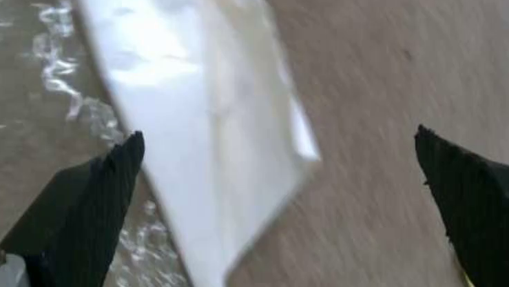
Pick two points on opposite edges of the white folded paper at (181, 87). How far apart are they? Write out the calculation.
Physical size: about 11.9 cm
Opposite edges: (117, 110), (283, 51)
Size in pixels = sqrt((283 - 117)^2 + (110 - 51)^2) = 176 px
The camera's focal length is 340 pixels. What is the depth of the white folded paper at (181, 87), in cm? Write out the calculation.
Distance = focal length * physical size / size in pixels = 340 * 11.9 / 176 = 23.0 cm
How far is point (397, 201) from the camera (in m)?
0.30
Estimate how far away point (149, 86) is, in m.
0.20
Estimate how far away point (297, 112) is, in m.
0.25
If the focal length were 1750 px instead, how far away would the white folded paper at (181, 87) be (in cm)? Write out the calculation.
Distance = focal length * physical size / size in pixels = 1750 * 11.9 / 176 = 118.3 cm
